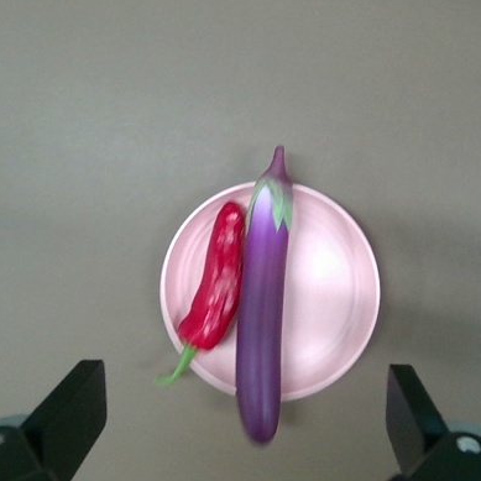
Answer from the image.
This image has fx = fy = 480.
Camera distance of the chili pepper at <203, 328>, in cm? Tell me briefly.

Relative to the camera, the chili pepper at <203, 328> sits at a depth of 42.3 cm.

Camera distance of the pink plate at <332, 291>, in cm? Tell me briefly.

Relative to the camera, the pink plate at <332, 291> sits at a depth of 44.2 cm.

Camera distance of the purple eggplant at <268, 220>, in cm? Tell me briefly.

Relative to the camera, the purple eggplant at <268, 220> sits at a depth of 39.7 cm.

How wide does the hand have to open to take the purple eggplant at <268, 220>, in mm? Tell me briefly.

Side to side, the width of the purple eggplant at <268, 220> is about 36 mm.

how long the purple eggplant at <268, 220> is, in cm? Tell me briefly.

The object referred to as the purple eggplant at <268, 220> is roughly 23.6 cm long.

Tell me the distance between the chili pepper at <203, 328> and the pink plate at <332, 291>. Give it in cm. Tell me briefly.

distance from the chili pepper at <203, 328> to the pink plate at <332, 291> is roughly 12.1 cm

